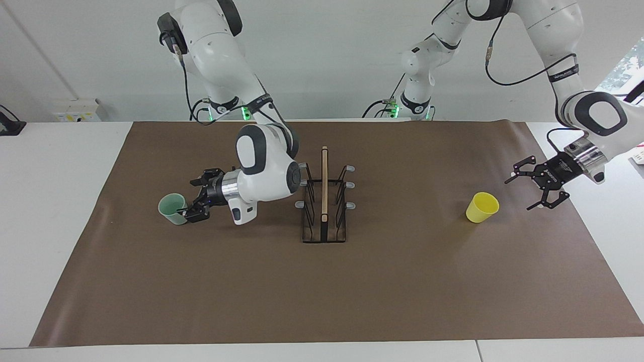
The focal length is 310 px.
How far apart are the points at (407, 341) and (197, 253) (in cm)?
63.1
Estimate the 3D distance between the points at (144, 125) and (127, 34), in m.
0.682
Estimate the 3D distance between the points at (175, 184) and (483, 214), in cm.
100.7
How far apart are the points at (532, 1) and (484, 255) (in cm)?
68.7
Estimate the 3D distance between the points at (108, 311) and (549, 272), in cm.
123.5
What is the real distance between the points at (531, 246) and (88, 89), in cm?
228.5
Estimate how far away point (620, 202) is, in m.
1.057
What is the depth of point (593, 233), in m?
0.983
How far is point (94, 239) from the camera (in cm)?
92.9
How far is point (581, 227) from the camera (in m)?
0.997
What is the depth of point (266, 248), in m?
0.928
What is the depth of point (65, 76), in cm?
171.3
